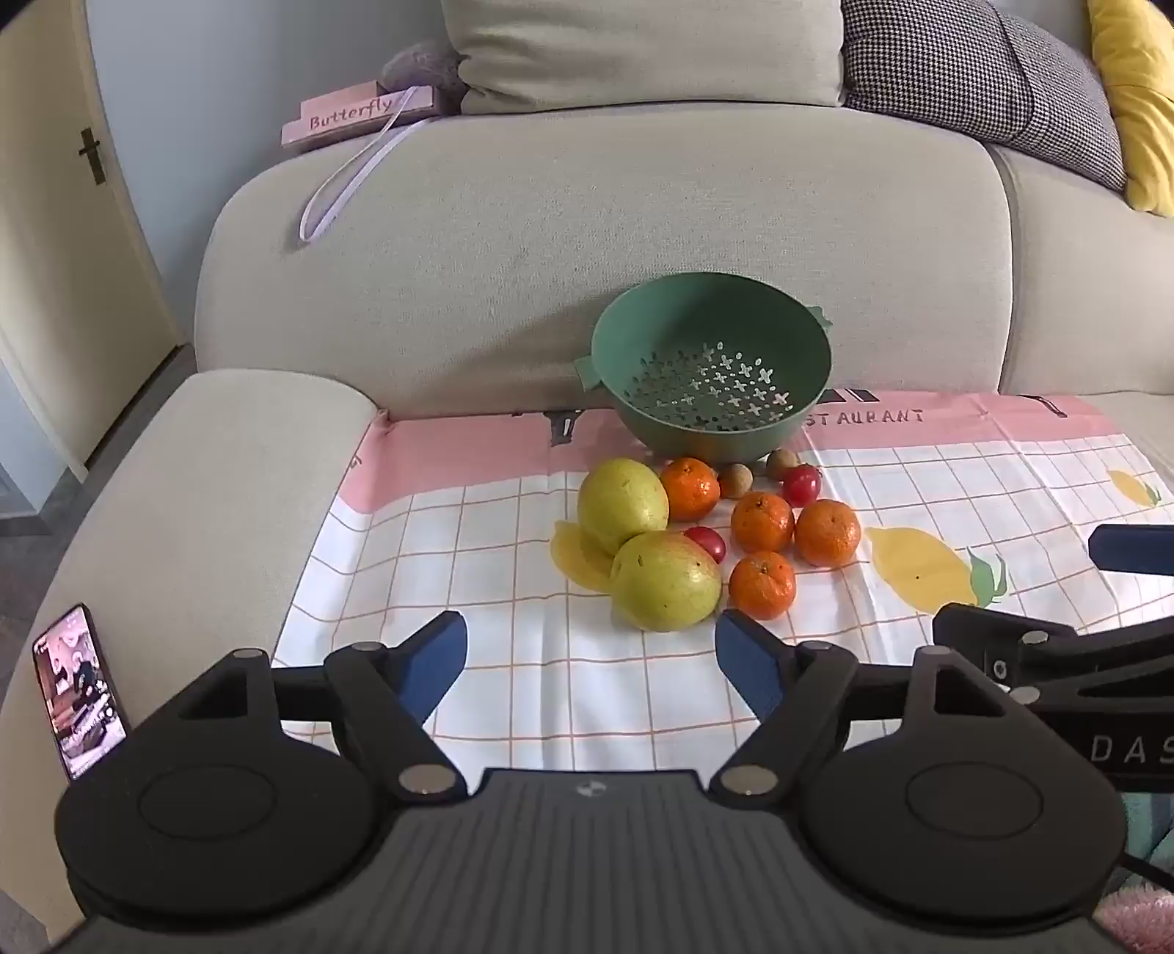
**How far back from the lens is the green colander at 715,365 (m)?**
0.520

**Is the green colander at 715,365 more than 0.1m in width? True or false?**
true

